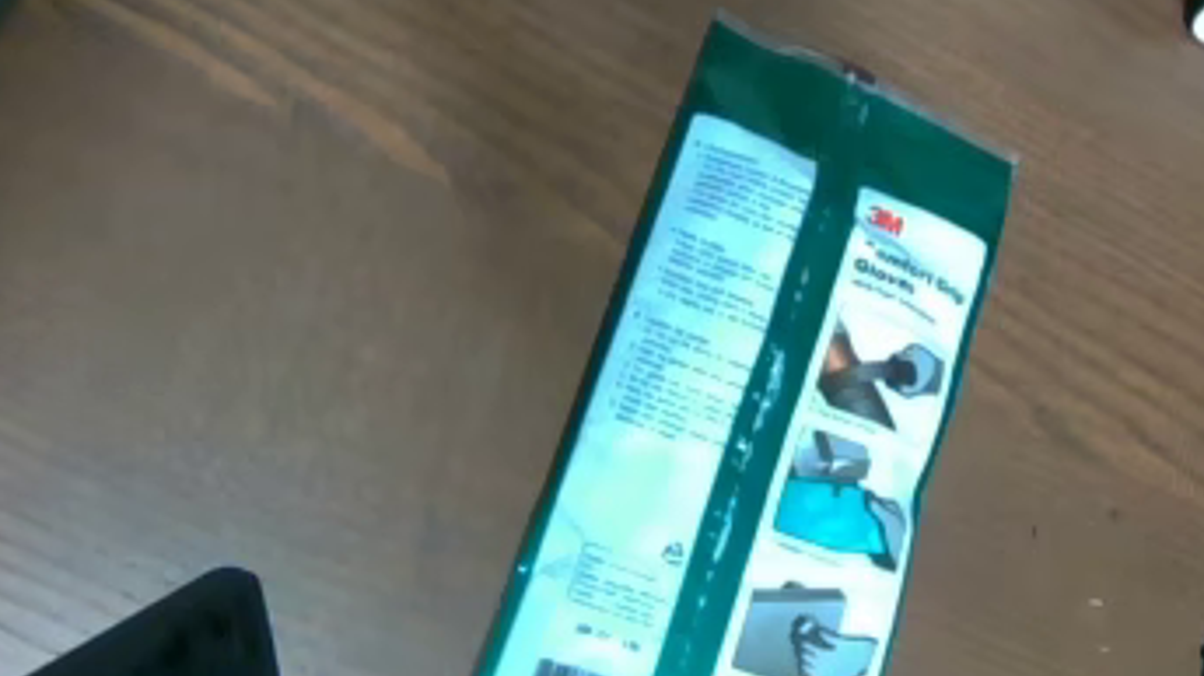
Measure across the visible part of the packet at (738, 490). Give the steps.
Real size: about 13.0 cm
Edges: (568, 434), (910, 548)
Size in pixels = sqrt((910 - 568)^2 + (548 - 434)^2) = 360 px
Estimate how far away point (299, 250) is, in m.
0.376
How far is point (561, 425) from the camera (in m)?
0.391
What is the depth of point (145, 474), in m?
0.348
